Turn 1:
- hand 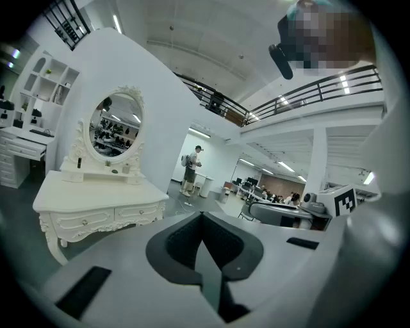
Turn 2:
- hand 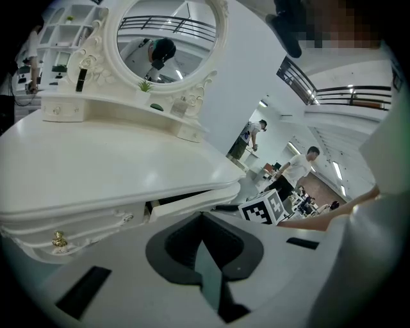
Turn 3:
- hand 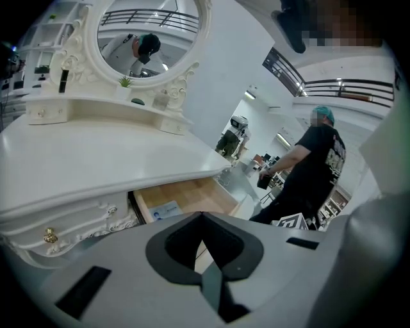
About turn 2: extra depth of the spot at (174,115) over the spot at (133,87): 0.5 feet
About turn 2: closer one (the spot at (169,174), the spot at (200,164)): the spot at (169,174)
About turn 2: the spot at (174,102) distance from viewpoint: 1.3 feet
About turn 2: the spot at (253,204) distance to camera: 0.6 feet
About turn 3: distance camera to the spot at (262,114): 10.1 feet
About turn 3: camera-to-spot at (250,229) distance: 0.2 feet
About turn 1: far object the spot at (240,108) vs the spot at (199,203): the spot at (240,108)
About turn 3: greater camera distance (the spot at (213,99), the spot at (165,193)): the spot at (213,99)
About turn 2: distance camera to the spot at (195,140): 1.7 feet
